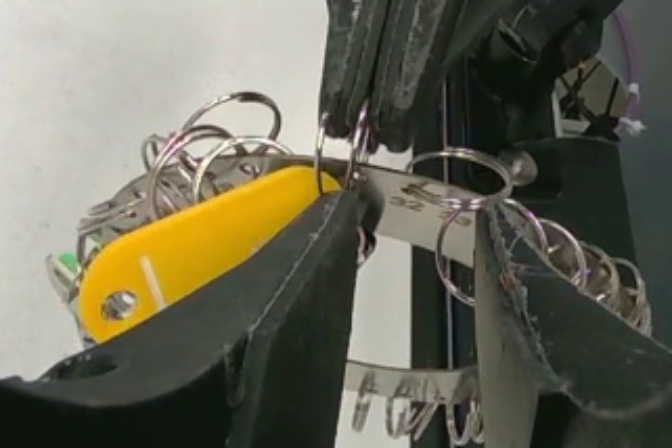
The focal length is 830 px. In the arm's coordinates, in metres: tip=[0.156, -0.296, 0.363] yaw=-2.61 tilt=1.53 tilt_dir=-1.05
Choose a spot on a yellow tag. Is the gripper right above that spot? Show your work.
Yellow tag: at (166, 258)
Where the gripper would land: (400, 239)
Gap right in the picture: about -0.041 m
Gap up in the picture: about -0.011 m
Picture right, in the arm's axes = (cos(yaw), sin(yaw)) = (cos(-2.61), sin(-2.61)) = (-0.862, -0.507)
Picture up, in the arm's axes = (-sin(yaw), cos(yaw)) = (0.507, -0.862)
Move = gap right * picture right + gap up * picture up = -0.041 * (-0.862, -0.507) + (-0.011) * (0.507, -0.862) = (0.030, 0.030) m
New position = tip + move = (0.156, -0.296) + (0.030, 0.030) = (0.186, -0.266) m
Length of the move = sqrt(0.030^2 + 0.030^2) = 0.042 m
Lined up (within 0.02 m)? 0.042 >= 0.02, so no
